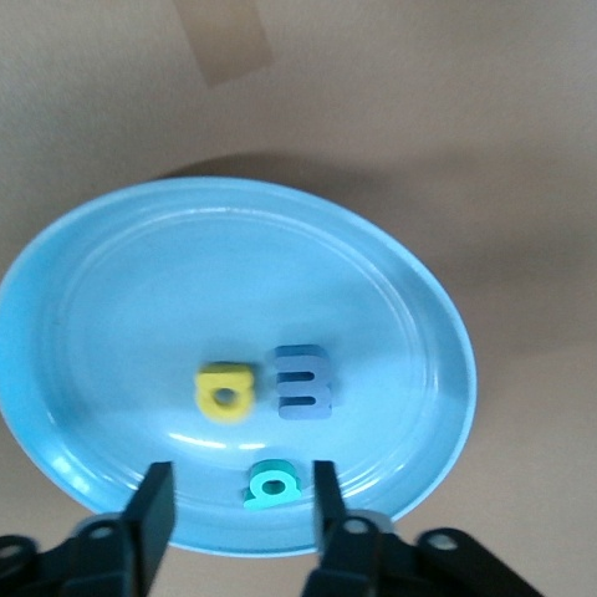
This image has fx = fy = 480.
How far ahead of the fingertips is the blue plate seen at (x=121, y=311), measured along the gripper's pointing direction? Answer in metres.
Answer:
0.041 m
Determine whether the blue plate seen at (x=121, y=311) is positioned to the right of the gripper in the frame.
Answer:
no
